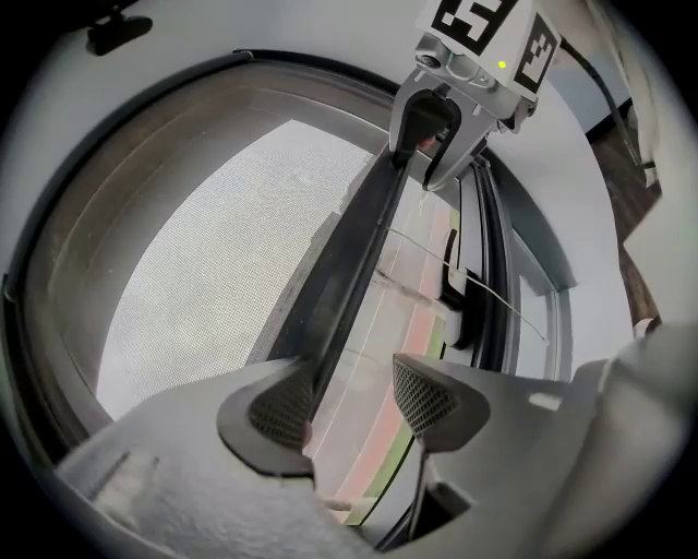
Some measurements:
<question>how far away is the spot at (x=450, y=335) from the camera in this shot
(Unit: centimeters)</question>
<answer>19.2 cm</answer>
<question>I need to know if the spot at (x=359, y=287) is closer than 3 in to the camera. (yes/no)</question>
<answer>No</answer>
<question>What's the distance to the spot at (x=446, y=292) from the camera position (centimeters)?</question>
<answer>19.5 cm</answer>
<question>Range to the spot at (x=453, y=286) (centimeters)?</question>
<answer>21.6 cm</answer>
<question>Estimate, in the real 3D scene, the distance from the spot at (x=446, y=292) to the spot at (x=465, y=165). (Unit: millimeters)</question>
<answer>147 mm</answer>
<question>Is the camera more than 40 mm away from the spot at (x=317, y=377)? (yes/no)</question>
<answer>Yes</answer>
